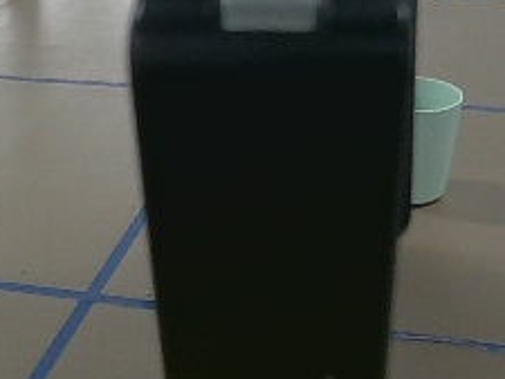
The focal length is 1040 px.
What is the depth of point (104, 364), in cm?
63.0
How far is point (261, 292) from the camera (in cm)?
14.2
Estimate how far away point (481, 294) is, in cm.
69.4
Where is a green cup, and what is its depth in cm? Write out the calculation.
Position in the image: (436, 99)
Edges: (432, 199), (440, 81)
Size in the image = sqrt((440 - 432)^2 + (199 - 81)^2) = 118 px
Real size ≈ 9.4 cm
Depth = focal length * real size / size in the image = 1040 * 9.4 / 118 = 82.8 cm
